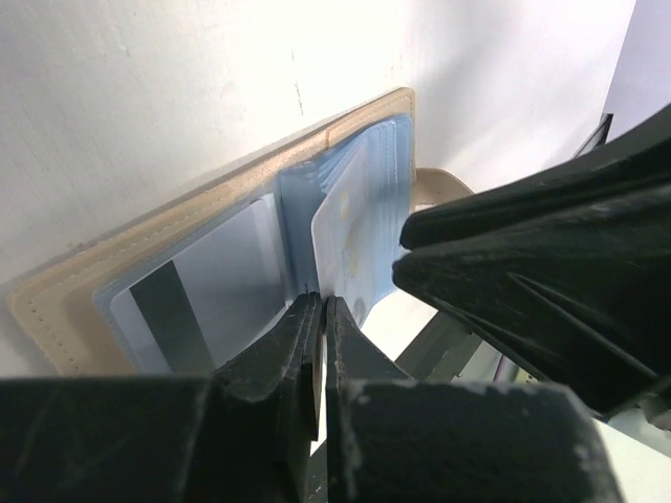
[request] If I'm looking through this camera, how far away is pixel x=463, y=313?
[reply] 13.7 cm
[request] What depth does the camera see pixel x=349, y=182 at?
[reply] 14.5 cm
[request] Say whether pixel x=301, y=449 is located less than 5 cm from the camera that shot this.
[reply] no
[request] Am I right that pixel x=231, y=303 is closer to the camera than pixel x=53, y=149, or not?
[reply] no
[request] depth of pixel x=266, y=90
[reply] 12.0 cm
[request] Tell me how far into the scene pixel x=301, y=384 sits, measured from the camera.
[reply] 7.7 cm
